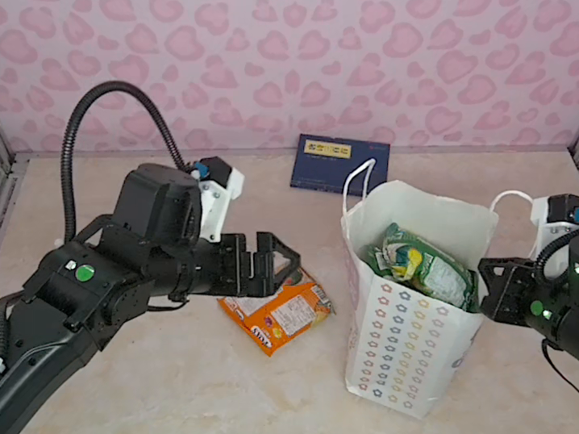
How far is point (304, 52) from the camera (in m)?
1.090
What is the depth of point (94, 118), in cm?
119.2
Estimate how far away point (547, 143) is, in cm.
126.8
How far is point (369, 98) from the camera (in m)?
1.176
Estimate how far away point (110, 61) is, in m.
1.097
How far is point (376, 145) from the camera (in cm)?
122.0
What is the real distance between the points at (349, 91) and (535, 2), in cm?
34.7
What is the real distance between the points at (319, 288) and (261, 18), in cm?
47.0
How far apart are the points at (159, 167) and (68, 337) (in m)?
0.179
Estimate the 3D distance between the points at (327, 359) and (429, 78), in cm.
55.9
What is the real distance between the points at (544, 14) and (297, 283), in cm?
62.7
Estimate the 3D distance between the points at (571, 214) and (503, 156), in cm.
65.0
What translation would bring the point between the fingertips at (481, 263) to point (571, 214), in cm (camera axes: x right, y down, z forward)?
5.0, -6.0, -11.3
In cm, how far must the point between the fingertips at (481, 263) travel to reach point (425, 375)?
17.8
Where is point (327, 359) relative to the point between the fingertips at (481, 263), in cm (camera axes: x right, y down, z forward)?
-16.2, 17.3, 22.1
